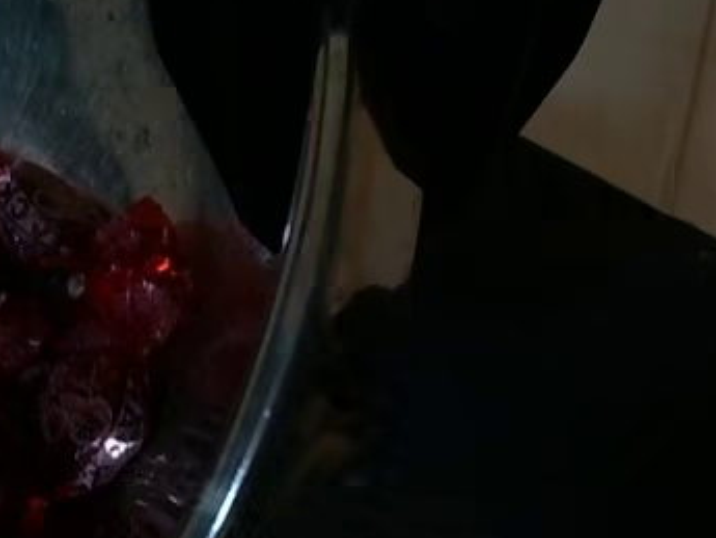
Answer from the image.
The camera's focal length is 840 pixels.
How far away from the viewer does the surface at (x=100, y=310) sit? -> 13.5 centimeters
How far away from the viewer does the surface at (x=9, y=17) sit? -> 17.1 centimeters
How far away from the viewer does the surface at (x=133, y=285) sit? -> 13.3 centimeters
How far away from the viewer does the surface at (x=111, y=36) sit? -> 15.6 centimeters
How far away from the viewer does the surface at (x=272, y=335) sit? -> 7.3 centimeters
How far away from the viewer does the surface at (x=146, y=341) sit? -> 12.7 centimeters
